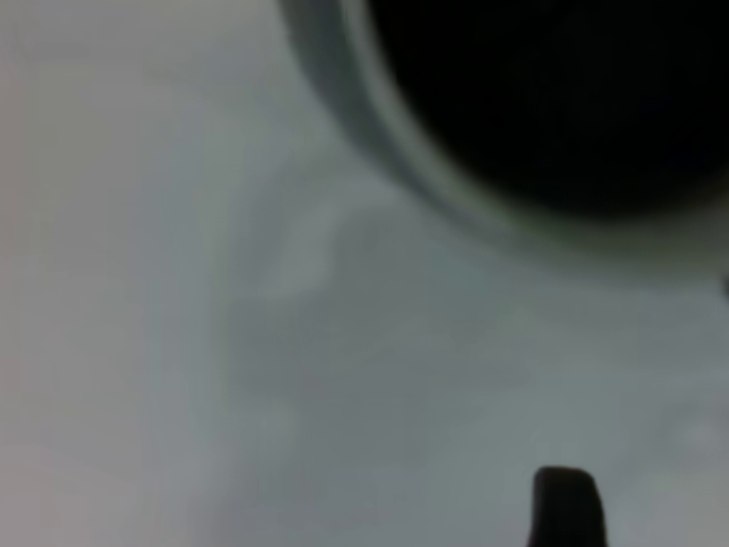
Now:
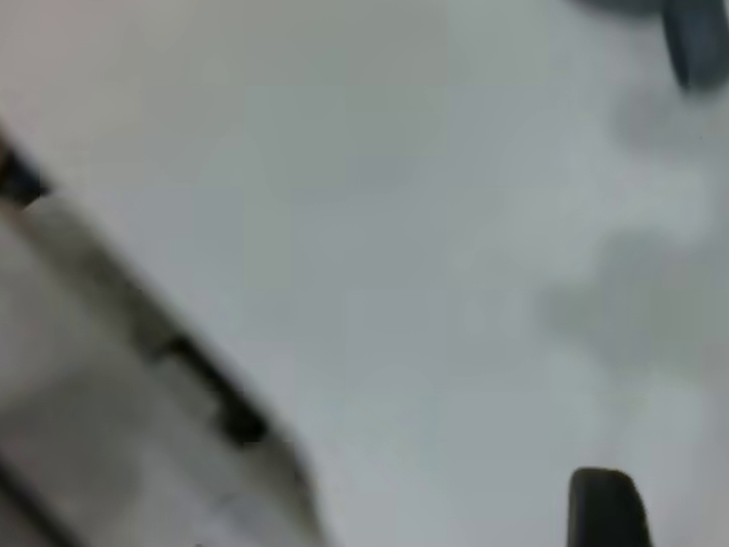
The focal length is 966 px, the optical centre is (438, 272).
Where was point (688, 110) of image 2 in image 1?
out of view
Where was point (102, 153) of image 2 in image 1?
out of view
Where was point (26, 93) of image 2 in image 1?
out of view
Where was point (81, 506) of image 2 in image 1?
out of view
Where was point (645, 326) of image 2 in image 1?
out of view
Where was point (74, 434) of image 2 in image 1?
out of view
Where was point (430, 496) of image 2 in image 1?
out of view
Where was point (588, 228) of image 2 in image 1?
out of view
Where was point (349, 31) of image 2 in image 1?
out of view
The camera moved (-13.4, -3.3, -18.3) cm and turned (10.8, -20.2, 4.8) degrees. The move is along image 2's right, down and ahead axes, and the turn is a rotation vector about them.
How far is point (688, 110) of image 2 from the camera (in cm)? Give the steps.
In image 1: out of view, so can't triangulate
Depth by eye ≈ 40.5 cm
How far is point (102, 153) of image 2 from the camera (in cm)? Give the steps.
In image 1: out of view, so can't triangulate
Depth by eye ≈ 45.1 cm
